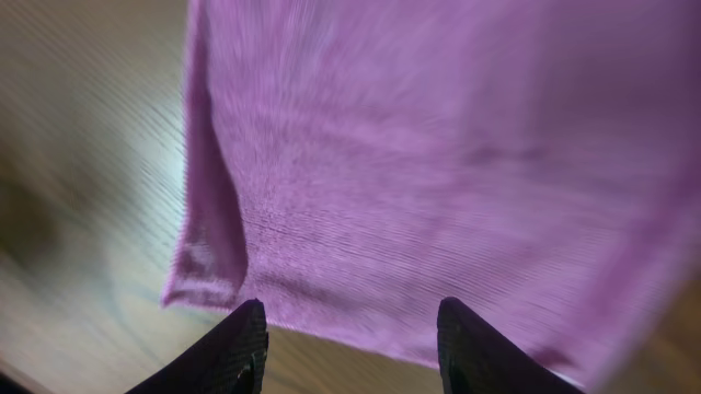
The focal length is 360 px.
Prompt: The spot at <318, 180> and the spot at <276, 333>: how much farther off is the second one?
Response: Roughly 1.8 inches farther from the camera.

Prompt: Which sits further from the lens, the spot at <579, 327> or the spot at <145, 296>?
Response: The spot at <145, 296>, by depth.

Prompt: what is distance of the spot at <123, 137> to the camera
Response: Roughly 8.4 inches.

Prompt: Give the depth of the spot at <277, 184> relative to the camera.
Response: 8.3 inches, roughly.

Prompt: The spot at <277, 264> — depth?
Response: About 9.1 inches from the camera.

Prompt: In three-dimensional space, how far apart are the spot at <277, 184> and the spot at <579, 327>?
Response: Around 8.1 inches.

